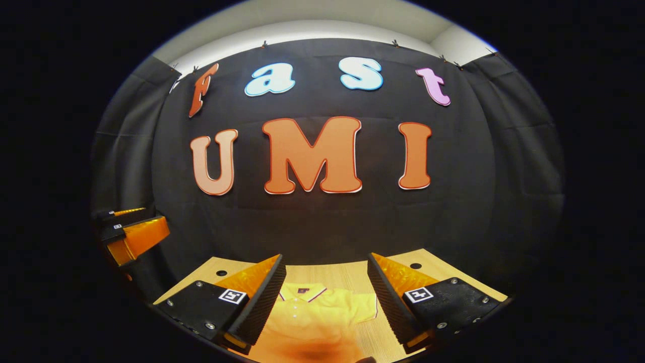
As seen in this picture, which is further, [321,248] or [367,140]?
[321,248]

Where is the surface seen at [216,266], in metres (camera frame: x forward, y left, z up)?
(0.536, 0.491, -0.424)

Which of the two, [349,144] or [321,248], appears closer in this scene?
[349,144]

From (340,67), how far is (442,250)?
1066 millimetres

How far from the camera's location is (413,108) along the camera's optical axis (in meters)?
0.512

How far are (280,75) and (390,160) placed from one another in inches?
22.83

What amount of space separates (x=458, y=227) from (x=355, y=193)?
55.6 centimetres

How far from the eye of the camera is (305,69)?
48.5 cm

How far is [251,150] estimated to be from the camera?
1.779ft

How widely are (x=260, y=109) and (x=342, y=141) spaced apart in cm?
34.0

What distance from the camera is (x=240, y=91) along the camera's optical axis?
0.499 metres

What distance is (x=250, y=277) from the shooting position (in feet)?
0.312

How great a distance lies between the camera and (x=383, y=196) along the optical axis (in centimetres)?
57.9

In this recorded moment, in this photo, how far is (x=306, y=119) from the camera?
52.3 cm

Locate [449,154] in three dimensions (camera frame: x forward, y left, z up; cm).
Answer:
(54.6, -55.7, 15.6)

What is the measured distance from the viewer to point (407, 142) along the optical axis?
537 millimetres

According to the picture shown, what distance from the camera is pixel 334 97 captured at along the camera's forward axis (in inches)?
20.01

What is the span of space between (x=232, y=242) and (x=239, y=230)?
0.320 feet

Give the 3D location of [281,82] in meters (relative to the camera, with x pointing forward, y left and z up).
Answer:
(0.499, 0.163, 0.455)

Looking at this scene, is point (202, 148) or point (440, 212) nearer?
point (202, 148)

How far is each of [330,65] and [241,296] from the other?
753 mm
